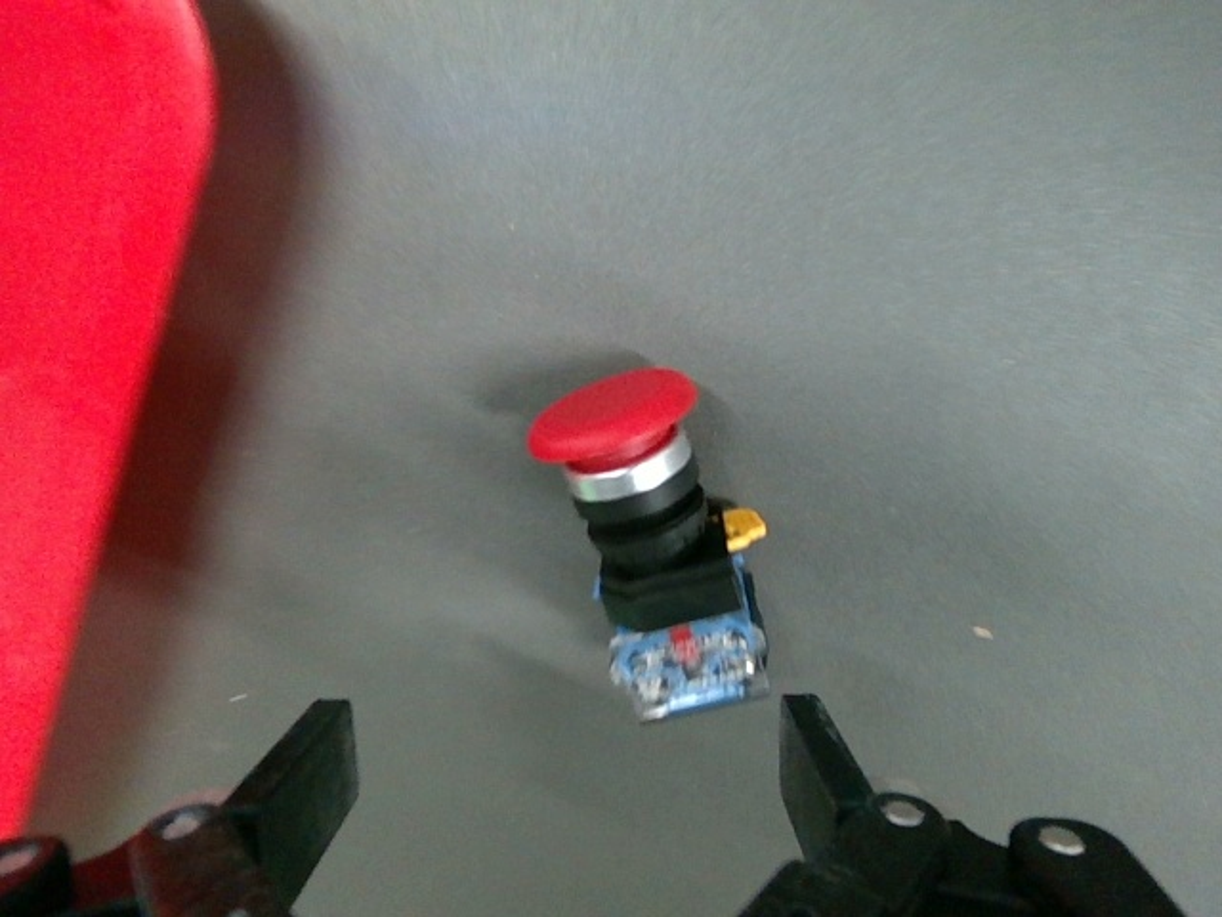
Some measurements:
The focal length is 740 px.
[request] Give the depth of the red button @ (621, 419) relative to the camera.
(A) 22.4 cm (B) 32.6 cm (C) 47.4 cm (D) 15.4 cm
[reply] (D)
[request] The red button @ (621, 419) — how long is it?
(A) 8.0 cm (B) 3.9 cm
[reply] (B)
